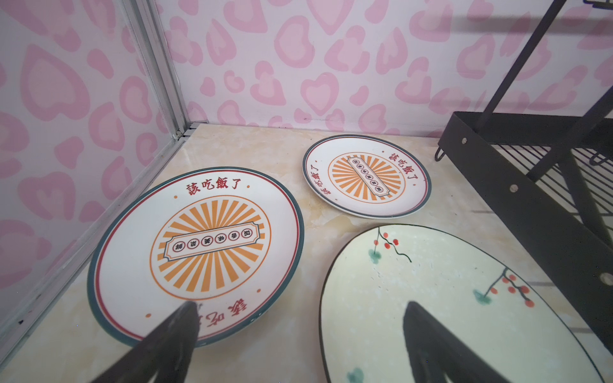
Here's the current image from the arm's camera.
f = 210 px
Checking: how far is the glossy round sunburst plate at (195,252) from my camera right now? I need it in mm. 223 millimeters.
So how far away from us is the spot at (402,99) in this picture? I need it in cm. 41.6 centimeters.
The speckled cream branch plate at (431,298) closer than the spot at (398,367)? No.
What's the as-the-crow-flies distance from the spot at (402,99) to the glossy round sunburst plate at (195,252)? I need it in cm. 42.9 centimeters.
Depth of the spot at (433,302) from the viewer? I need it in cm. 19.5 centimeters.
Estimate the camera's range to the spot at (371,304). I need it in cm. 19.1 centimeters.
